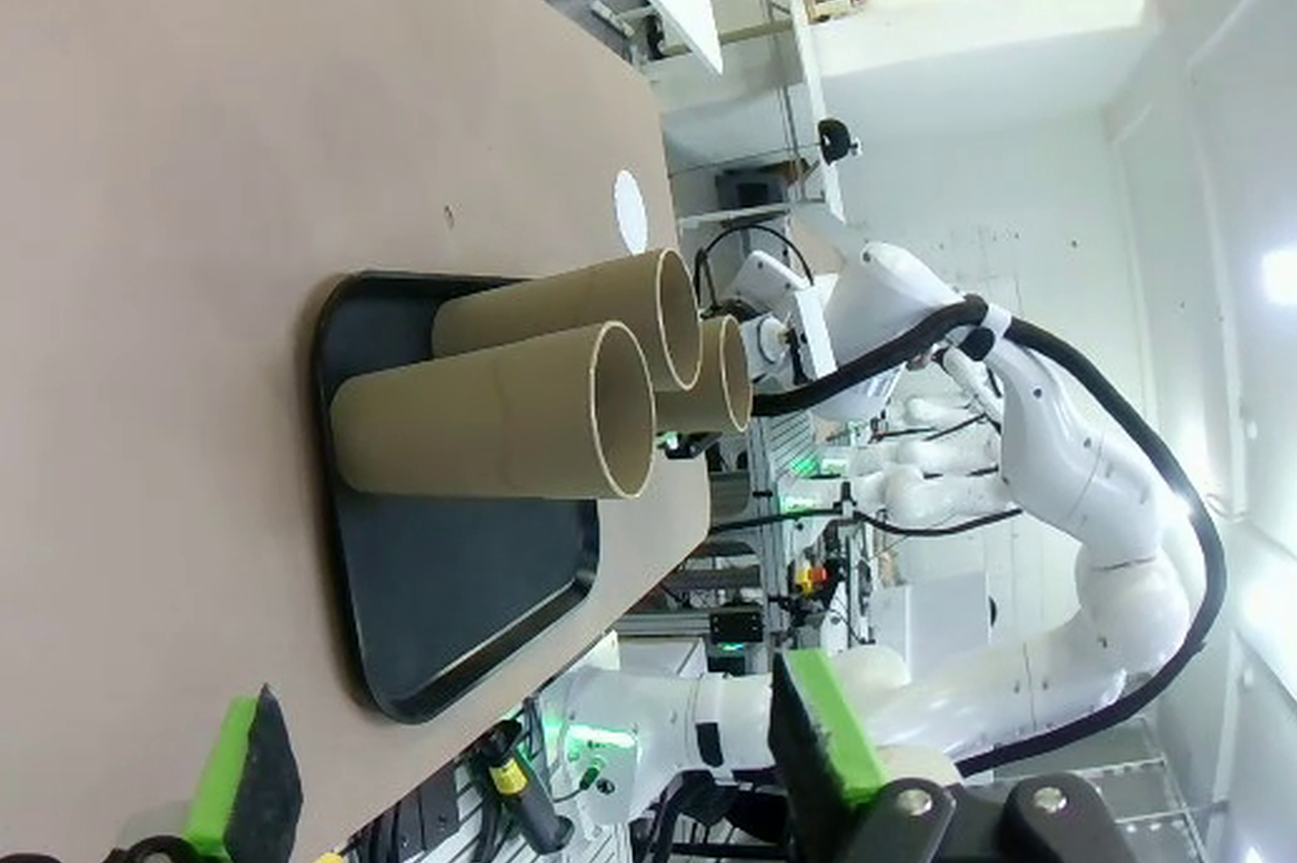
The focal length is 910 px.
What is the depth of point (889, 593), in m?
2.600
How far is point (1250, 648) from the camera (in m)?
3.235
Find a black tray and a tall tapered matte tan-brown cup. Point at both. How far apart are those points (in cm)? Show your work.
Black tray: pixel (450, 585), depth ≈ 56.8 cm
Tall tapered matte tan-brown cup: pixel (545, 417), depth ≈ 40.9 cm
Difference across the image ≈ 13.5 cm
Depth difference = 56.8 − 40.9 = 15.9 cm
Straight-line distance = √(difference across the image² + depth difference²) = √(13.5² + 15.9²) = 20.9 cm
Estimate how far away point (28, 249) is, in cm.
31.9
